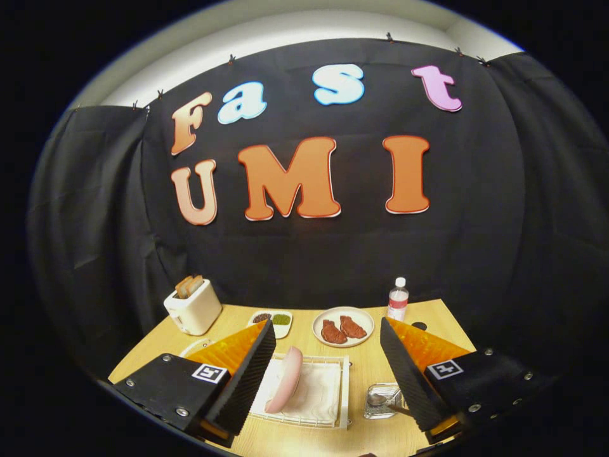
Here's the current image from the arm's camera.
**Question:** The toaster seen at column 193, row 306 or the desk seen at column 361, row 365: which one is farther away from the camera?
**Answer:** The toaster.

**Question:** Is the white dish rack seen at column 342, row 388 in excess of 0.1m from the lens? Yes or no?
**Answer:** Yes.

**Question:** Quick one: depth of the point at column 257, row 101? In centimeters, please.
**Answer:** 62.4cm.

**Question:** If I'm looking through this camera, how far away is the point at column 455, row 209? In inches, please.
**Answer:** 21.9in.

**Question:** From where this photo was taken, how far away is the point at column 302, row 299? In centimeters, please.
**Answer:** 77.5cm.

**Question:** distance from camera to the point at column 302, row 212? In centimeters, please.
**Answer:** 68.8cm.

